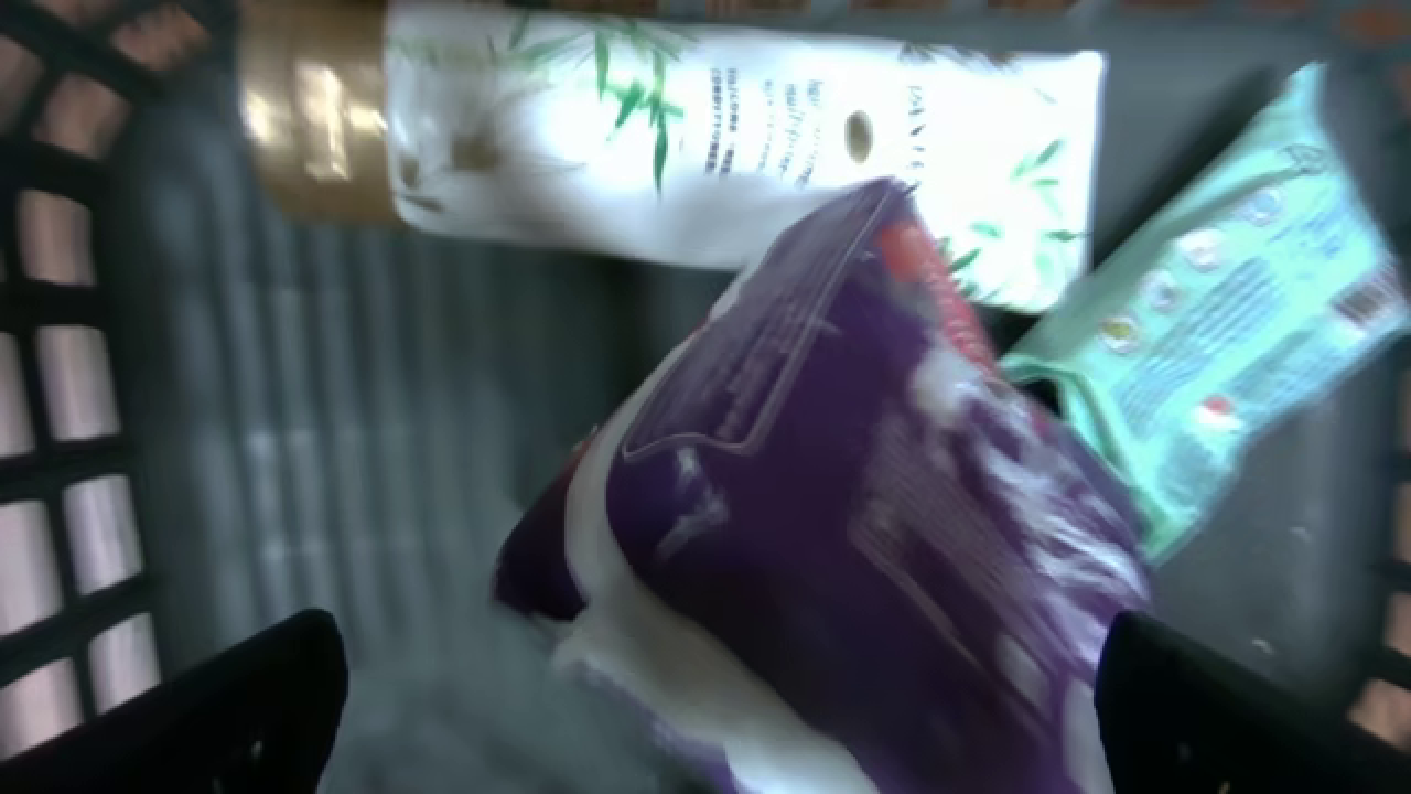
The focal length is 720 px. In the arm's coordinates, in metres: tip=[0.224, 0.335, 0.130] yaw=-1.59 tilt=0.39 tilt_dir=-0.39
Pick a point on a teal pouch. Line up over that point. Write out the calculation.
Teal pouch: at (1237, 307)
Spot straight below the gripper: (647, 481)
Error right in the image ≈ 0.160 m
Error up in the image ≈ 0.051 m
Image right, in the arm's axes = (cos(yaw), sin(yaw)) = (cos(-1.59), sin(-1.59)) = (-0.019, -1.000)
Image up, in the arm's axes = (-sin(yaw), cos(yaw)) = (1.000, -0.019)
Move = error right * image right + error up * image up = 0.160 * (-0.019, -1.000) + 0.051 * (1.000, -0.019) = (0.048, -0.161) m
Goal = tip + move = (0.224, 0.335) + (0.048, -0.161) = (0.272, 0.174) m
Distance to move = sqrt(0.048^2 + (-0.161)^2) = 0.168 m
Lined up before moving (within 0.02 m)? 0.168 >= 0.02, so no
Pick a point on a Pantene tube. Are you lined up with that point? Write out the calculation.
Pantene tube: at (620, 135)
Spot straight below the gripper: (647, 481)
Error right in the image ≈ -0.010 m
Error up in the image ≈ 0.084 m
Image right, in the arm's axes = (cos(yaw), sin(yaw)) = (cos(-1.59), sin(-1.59)) = (-0.019, -1.000)
Image up, in the arm's axes = (-sin(yaw), cos(yaw)) = (1.000, -0.019)
Move = error right * image right + error up * image up = -0.010 * (-0.019, -1.000) + 0.084 * (1.000, -0.019) = (0.084, 0.008) m
Goal = tip + move = (0.224, 0.335) + (0.084, 0.008) = (0.308, 0.343) m
Distance to move = sqrt(0.084^2 + 0.008^2) = 0.084 m
Lined up (within 0.02 m)? 0.084 >= 0.02, so no
